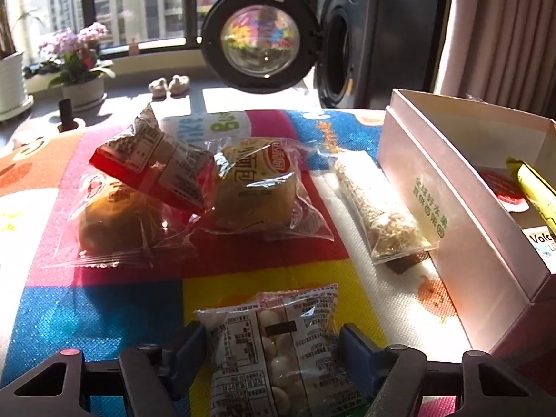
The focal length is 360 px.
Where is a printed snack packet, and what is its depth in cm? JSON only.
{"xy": [276, 374], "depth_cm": 12.2}
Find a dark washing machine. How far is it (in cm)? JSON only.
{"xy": [374, 36], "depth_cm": 83.3}
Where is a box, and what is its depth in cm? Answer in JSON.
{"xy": [517, 309], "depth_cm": 12.5}
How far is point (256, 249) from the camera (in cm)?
20.5
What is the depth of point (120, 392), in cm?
8.6
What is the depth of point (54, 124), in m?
1.63
